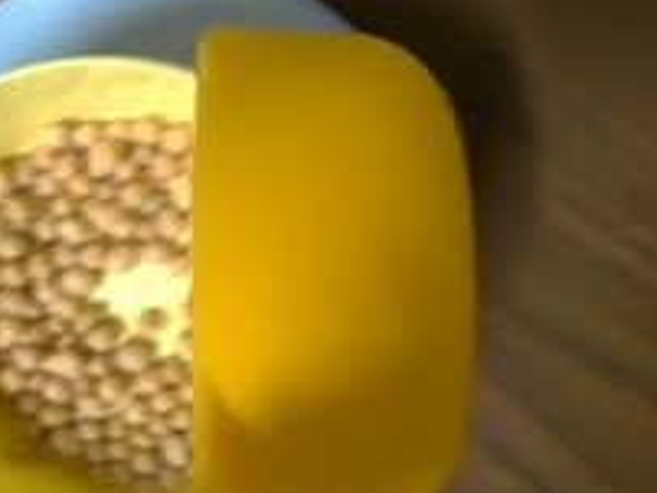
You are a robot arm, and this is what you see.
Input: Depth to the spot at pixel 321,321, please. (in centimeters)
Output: 11.0
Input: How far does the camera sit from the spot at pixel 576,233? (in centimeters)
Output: 29.6
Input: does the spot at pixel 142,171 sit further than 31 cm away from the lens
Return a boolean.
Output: false
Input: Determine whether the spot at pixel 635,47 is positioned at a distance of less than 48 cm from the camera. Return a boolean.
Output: true
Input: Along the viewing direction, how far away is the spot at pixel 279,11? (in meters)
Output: 0.251
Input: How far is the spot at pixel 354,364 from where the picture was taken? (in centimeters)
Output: 11.1
